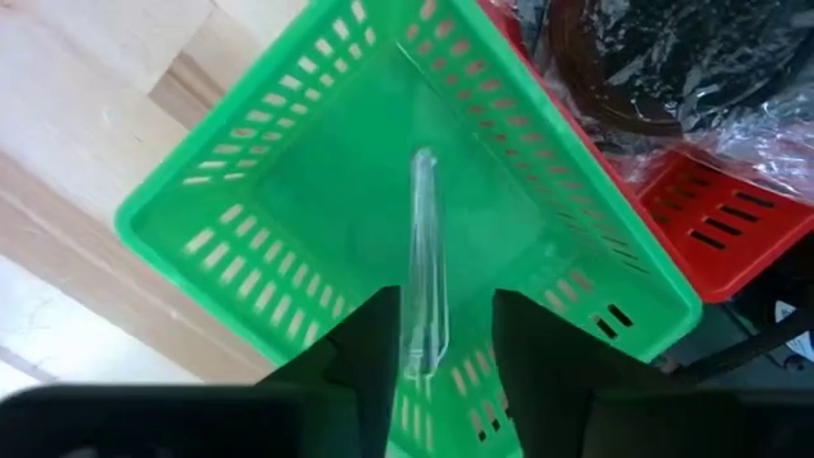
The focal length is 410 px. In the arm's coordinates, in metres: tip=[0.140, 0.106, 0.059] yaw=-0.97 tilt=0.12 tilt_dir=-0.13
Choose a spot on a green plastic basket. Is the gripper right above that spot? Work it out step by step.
Green plastic basket: pixel (263, 218)
Spot straight below the gripper: (421, 231)
Gap right in the picture ≈ -0.065 m
Gap up in the picture ≈ 0.007 m
Picture right, in the arm's axes = (cos(yaw), sin(yaw)) = (cos(-0.97), sin(-0.97)) = (0.565, -0.825)
Picture up, in the arm's axes = (-sin(yaw), cos(yaw)) = (0.825, 0.565)
Move = gap right * picture right + gap up * picture up = -0.065 * (0.565, -0.825) + 0.007 * (0.825, 0.565) = (-0.031, 0.058) m
Goal = tip + move = (0.140, 0.106) + (-0.031, 0.058) = (0.109, 0.164) m
Length of the move = sqrt((-0.031)^2 + 0.058^2) = 0.066 m
Lined up (within 0.02 m)? 0.066 >= 0.02, so no
